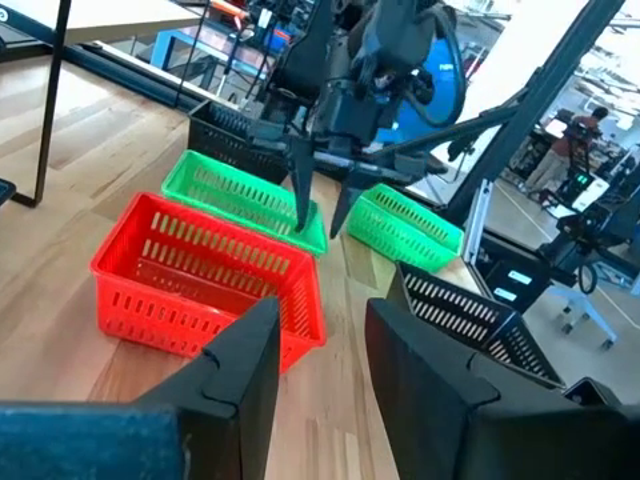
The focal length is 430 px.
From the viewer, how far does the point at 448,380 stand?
0.218 ft

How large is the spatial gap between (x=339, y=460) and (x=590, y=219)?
2.375 feet

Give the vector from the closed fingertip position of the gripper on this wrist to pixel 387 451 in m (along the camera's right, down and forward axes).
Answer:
(0.046, 0.133, 0.204)

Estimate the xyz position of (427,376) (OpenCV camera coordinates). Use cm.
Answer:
(1.8, 2.3, 7.2)

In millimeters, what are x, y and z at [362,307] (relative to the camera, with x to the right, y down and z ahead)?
(44, 72, 462)

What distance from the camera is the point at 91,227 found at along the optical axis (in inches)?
14.23

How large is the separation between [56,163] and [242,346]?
43.5 cm

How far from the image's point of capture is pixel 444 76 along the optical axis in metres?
0.411

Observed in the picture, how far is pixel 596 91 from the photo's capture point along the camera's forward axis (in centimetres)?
363.8

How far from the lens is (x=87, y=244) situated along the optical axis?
341 mm

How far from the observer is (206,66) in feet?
6.307

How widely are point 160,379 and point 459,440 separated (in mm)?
250

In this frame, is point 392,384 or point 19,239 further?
point 19,239

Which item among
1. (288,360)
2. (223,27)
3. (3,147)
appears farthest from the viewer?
(223,27)

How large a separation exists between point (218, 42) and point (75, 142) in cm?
157.3

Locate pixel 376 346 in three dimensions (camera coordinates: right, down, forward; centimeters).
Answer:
(1.2, 2.3, 9.5)

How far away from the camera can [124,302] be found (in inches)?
10.14

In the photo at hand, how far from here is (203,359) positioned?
0.231 feet

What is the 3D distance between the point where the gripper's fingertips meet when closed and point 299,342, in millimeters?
178

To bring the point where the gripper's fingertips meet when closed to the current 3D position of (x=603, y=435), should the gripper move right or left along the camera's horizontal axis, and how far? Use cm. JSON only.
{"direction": "right", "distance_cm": 2.2}

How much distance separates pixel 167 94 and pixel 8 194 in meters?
0.497

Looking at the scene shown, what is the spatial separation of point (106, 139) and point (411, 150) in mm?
360

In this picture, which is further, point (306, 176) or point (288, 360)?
point (306, 176)

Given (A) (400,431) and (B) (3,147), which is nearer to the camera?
(A) (400,431)

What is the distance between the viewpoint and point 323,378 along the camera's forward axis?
34.5cm

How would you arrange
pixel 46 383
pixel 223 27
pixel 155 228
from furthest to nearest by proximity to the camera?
pixel 223 27, pixel 155 228, pixel 46 383

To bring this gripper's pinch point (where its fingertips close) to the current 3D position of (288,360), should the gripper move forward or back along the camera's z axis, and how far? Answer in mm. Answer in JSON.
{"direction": "forward", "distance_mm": 183}
